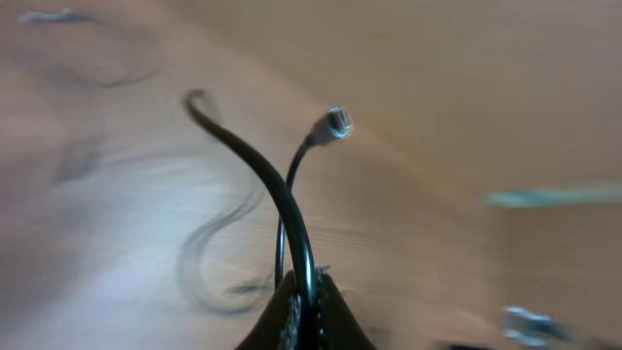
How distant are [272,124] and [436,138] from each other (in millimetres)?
412

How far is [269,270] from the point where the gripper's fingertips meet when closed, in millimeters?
464

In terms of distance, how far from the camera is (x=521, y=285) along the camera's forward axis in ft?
3.127

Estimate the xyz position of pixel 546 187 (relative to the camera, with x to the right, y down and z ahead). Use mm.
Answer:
(658, 32, 878)

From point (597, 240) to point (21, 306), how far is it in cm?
120.4

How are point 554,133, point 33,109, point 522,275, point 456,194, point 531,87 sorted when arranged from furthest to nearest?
point 522,275 → point 456,194 → point 554,133 → point 531,87 → point 33,109

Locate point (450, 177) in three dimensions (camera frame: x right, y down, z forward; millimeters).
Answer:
(392, 5, 894)

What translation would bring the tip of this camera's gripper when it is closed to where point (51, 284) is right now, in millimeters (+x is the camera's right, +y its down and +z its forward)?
(-310, 96, 278)

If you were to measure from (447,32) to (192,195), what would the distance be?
45.8 cm

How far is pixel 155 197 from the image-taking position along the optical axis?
0.452 metres

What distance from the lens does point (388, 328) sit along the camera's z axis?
2.199 ft

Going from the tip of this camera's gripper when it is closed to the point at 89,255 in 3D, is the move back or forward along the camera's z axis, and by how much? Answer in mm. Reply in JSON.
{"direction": "forward", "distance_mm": 303}

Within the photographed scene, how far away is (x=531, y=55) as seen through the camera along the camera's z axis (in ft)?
1.565

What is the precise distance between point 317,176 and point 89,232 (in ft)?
1.236

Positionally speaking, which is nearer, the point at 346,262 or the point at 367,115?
the point at 346,262

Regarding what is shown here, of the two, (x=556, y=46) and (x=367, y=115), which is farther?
(x=367, y=115)

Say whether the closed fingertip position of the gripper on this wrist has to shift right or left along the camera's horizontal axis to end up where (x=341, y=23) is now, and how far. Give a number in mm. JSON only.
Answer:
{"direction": "right", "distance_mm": 48}

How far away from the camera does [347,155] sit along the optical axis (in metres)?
0.679

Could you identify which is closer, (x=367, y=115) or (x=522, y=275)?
(x=367, y=115)

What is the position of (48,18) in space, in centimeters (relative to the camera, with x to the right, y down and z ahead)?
(-34.7, -20.6, 41.1)

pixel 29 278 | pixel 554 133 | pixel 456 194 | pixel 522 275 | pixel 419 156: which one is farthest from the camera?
pixel 522 275

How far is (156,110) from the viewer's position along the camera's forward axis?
18.55 inches

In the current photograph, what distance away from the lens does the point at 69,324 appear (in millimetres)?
377

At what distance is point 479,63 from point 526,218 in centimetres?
71.9

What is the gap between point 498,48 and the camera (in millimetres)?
477

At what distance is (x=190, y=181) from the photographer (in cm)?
48.4

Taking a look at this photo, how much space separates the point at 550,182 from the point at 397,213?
0.457m
